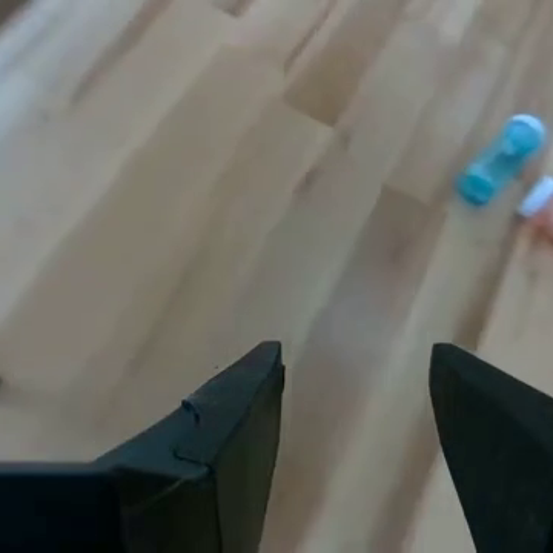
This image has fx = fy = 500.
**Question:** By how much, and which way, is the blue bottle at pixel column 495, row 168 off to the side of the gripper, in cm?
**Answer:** 9.6 cm right

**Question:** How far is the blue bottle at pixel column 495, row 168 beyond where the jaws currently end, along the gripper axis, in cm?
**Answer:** about 21.1 cm

